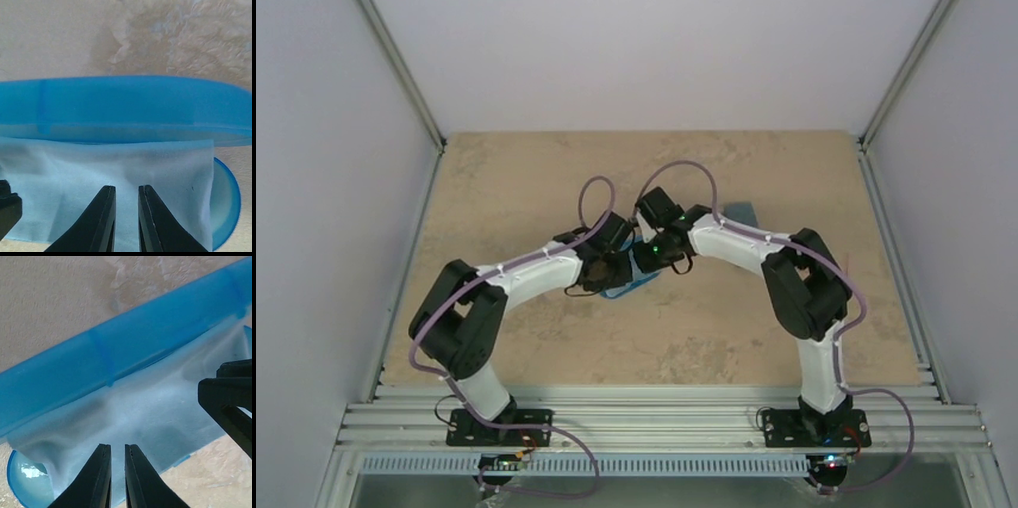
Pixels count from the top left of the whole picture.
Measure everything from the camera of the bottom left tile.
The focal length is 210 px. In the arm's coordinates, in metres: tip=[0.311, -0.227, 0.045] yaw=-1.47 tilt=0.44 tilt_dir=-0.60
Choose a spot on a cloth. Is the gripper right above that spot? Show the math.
Cloth: pixel (156, 413)
Going straight down, the gripper lands at: (107, 437)
Error right in the image ≈ 0.029 m
Error up in the image ≈ 0.012 m
Image right, in the arm's axes = (cos(yaw), sin(yaw)) = (cos(-1.47), sin(-1.47)) = (0.101, -0.995)
Image up, in the arm's axes = (-sin(yaw), cos(yaw)) = (0.995, 0.101)
Move = error right × image right + error up × image up = 0.029 × (0.101, -0.995) + 0.012 × (0.995, 0.101) = (0.015, -0.028) m
New position = tip + move = (0.311, -0.227) + (0.015, -0.028) = (0.326, -0.255) m
Length of the move = √(0.015² + (-0.028)²) = 0.032 m
Lined up (within 0.02 m)? 0.032 ≥ 0.02, so no
